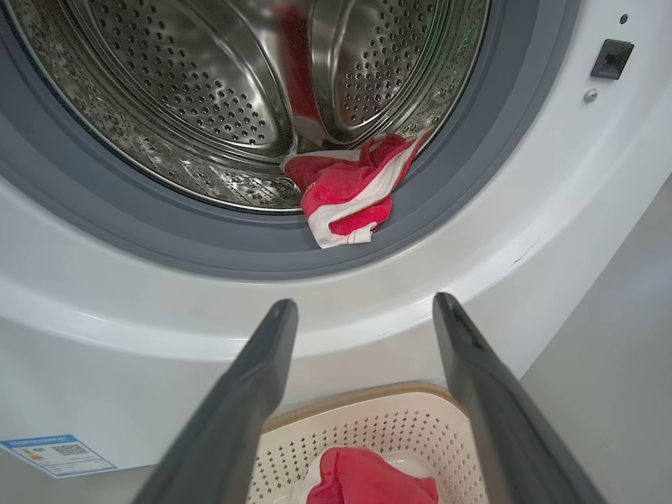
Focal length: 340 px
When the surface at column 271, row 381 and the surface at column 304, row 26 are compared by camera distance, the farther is the surface at column 304, row 26.
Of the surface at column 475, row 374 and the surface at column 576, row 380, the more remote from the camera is the surface at column 576, row 380.
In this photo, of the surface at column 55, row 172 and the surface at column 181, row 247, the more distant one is the surface at column 181, row 247.
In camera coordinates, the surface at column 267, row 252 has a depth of 26.3 cm.
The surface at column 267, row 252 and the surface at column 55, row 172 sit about 12.9 cm from each other.
